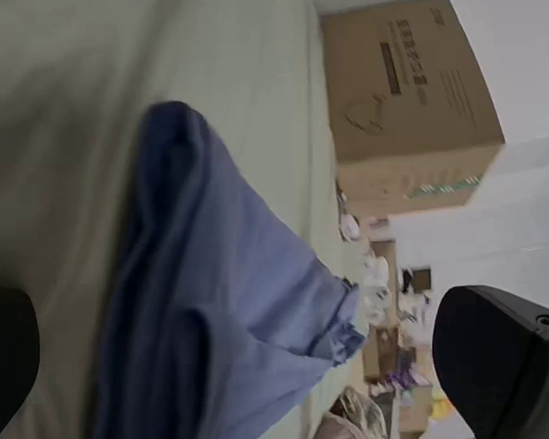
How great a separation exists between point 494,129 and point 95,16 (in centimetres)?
100.1

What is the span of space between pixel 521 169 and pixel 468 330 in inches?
116.38

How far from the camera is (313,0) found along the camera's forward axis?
0.998 metres

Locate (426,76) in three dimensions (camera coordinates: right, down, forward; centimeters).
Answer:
(46.1, -39.4, 93.3)

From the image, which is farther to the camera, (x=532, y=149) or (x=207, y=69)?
(x=532, y=149)

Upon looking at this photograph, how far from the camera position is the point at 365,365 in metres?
1.680

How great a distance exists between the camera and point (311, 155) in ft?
1.843

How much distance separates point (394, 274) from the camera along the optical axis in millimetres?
1994

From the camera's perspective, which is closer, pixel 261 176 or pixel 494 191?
pixel 261 176

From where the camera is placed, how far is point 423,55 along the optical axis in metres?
0.955

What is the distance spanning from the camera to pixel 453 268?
9.738 ft

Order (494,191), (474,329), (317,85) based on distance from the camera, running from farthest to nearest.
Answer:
1. (494,191)
2. (317,85)
3. (474,329)

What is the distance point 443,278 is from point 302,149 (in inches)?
116.86

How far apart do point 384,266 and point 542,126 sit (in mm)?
1469

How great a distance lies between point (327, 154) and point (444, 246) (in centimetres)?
260.7

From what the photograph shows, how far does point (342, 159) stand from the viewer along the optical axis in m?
0.934

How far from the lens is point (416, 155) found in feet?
2.895

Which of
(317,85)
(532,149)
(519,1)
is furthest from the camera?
(532,149)

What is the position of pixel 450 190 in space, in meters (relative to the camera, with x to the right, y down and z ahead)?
(0.587, -0.069, 1.107)

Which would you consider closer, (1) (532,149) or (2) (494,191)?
(1) (532,149)

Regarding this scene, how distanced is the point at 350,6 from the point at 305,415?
119.9 centimetres

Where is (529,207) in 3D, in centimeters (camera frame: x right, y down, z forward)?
(234.3, 4.6, 279.7)

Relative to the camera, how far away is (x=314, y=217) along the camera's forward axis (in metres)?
0.557
